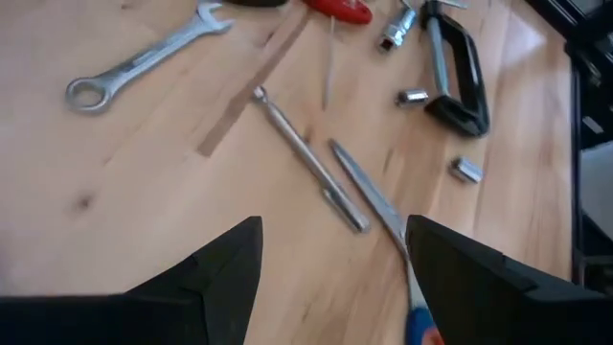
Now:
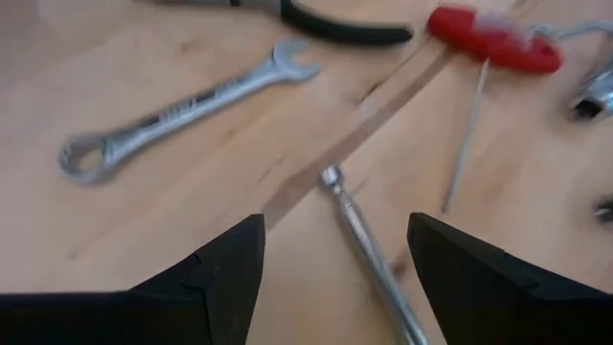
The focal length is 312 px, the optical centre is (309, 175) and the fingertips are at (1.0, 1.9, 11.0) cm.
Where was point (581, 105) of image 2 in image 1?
[384, 42]
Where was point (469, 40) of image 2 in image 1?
[320, 1]
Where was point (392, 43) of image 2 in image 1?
[274, 5]
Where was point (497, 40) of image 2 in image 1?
[338, 1]
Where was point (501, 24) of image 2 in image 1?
out of view
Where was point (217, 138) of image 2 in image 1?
[178, 75]
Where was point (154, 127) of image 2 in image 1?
[130, 70]
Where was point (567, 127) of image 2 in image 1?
[379, 56]
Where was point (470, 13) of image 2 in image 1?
out of view
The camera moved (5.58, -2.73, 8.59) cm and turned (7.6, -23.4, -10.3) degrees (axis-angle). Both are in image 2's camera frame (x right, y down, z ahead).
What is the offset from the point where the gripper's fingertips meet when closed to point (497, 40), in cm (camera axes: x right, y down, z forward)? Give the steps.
Match in image 1: (338, 1)
Lens distortion: small, but the shift is too small to rely on once the turn is undone
Depth by eye ≈ 17.3 cm
Right of the camera ≈ 10.6 cm
Down from the camera ≈ -7.6 cm
From the fingertips = (right, down, depth) - fingertips = (10.6, -7.6, 17.3) - (1.0, 1.9, 11.0) = (9.6, -9.5, 6.3) cm
If I closed now, would that point be between the fingertips? no
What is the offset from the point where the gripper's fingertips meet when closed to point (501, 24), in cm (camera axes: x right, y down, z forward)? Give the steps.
Match in image 1: out of view, so can't triangulate
Depth by eye ≈ 17.6 cm
Right of the camera ≈ 11.0 cm
Down from the camera ≈ -8.7 cm
From the fingertips = (right, down, depth) - fingertips = (11.0, -8.7, 17.6) - (1.0, 1.9, 11.0) = (10.0, -10.6, 6.6) cm
If I closed now, would that point be between the fingertips? no
